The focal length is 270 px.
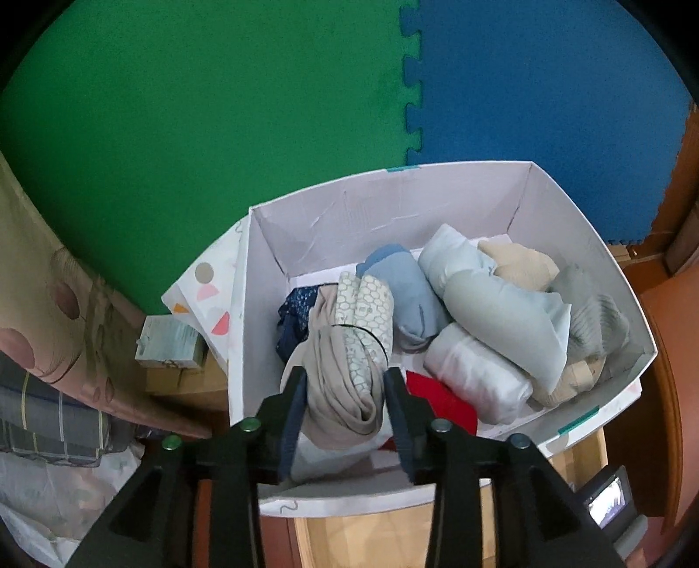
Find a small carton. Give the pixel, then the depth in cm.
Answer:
(171, 341), 52.1 cm

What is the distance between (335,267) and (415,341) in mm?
131

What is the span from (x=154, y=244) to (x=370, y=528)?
589mm

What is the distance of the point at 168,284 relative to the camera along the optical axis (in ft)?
1.623

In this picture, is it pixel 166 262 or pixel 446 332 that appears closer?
pixel 446 332

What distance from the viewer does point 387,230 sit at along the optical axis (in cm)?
27.1

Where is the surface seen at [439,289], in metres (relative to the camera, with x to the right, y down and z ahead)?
(0.080, -0.009, 0.218)

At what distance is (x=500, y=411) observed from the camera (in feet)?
0.520

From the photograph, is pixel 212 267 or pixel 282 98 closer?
pixel 282 98

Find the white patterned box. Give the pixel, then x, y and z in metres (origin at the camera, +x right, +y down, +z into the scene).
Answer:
[437, 197], at (0.093, -0.104, 0.245)

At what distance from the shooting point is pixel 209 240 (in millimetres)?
433

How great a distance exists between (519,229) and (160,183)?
0.518m

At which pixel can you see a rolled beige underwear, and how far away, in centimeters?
[341, 380], 11.0 centimeters

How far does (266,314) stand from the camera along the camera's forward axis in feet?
0.674

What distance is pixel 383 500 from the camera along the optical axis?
0.180 metres

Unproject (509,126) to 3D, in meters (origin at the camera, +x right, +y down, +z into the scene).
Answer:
(0.269, -0.284, 0.307)

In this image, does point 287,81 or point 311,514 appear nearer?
point 311,514

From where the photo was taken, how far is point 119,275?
432mm

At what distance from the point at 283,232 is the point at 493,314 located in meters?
0.196

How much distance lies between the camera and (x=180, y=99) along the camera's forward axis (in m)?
0.229
